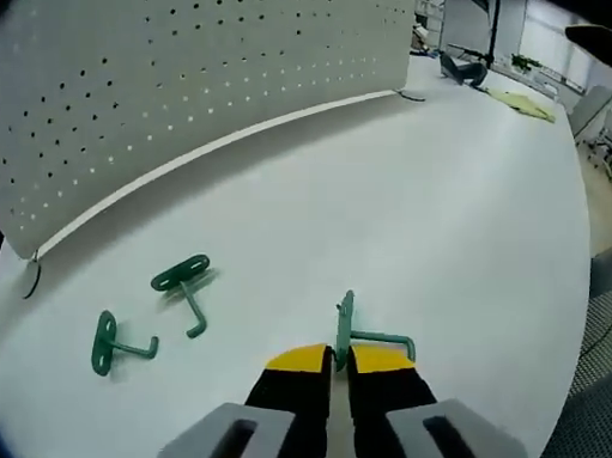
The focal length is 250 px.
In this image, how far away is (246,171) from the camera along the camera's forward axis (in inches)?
9.68

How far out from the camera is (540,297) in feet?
0.404

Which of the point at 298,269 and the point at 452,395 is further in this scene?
the point at 298,269

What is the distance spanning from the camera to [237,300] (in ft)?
0.489

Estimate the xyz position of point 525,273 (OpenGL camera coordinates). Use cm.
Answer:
(16.9, -3.6, -14.0)

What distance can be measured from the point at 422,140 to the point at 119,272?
0.358 m

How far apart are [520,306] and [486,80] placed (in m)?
1.076

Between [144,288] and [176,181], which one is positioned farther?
[176,181]

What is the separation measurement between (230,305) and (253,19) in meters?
0.289

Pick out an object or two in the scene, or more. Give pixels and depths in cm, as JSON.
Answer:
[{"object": "green metal hook", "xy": [351, 334], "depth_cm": 12.4}, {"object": "smooth white table", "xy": [423, 220], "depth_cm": 18.6}, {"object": "curved white pegboard", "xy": [183, 65], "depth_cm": 20.1}]

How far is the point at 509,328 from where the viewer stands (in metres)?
0.115

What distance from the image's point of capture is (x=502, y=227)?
174mm

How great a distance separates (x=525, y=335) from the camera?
0.355 feet

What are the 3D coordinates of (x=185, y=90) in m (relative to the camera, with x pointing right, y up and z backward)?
(-0.135, 0.147, -0.221)

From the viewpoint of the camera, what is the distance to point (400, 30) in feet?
1.086

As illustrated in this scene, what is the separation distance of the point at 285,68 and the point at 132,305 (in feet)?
1.007

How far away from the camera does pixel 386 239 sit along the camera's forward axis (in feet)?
0.577

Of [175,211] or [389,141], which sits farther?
[389,141]
